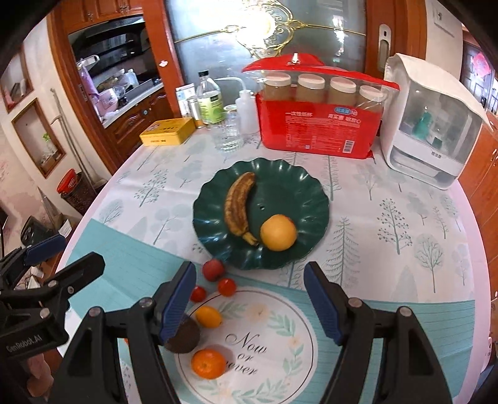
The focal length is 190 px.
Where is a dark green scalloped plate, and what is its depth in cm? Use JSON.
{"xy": [280, 173], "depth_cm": 38.3}
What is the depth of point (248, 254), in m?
0.292
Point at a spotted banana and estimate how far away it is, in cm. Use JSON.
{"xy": [237, 206], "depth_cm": 31.3}
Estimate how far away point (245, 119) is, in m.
0.485
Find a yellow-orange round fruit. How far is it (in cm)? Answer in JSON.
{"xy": [278, 232], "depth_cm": 26.5}
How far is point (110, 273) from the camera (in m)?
0.298
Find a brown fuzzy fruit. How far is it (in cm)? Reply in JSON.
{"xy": [184, 337], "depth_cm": 18.9}
